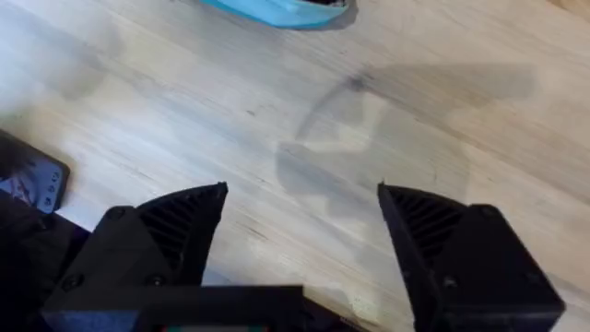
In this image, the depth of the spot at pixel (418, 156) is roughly 13.5 inches.
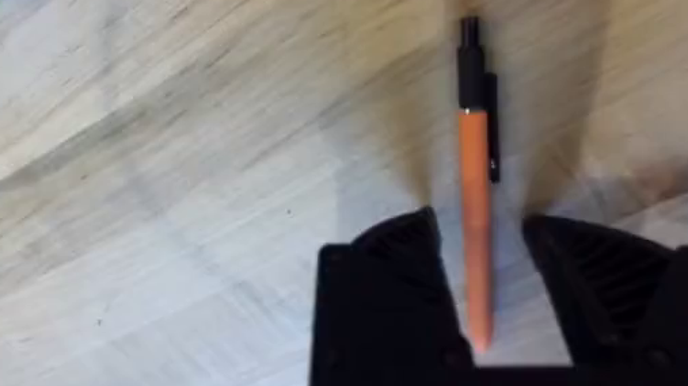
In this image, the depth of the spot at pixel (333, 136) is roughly 7.9 inches.
